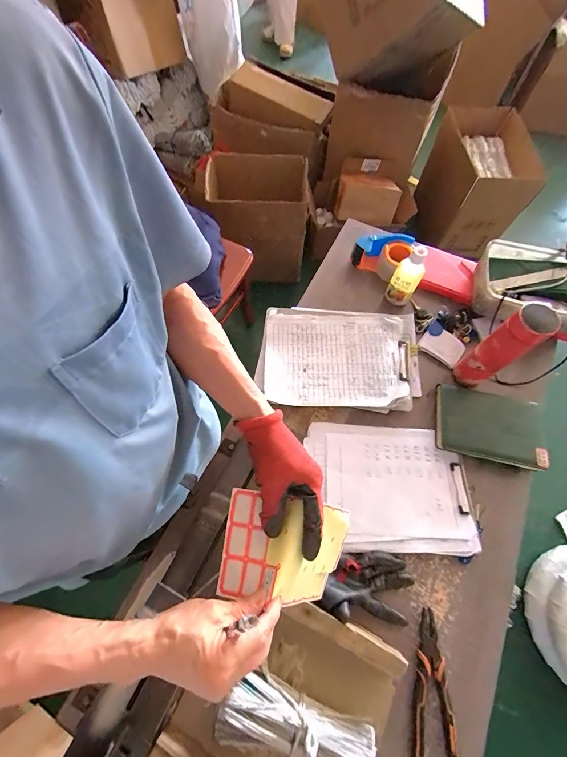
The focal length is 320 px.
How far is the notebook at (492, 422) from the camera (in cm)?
64.9
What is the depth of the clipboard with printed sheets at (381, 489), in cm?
62.2
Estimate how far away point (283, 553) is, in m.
0.352
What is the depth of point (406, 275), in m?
0.709
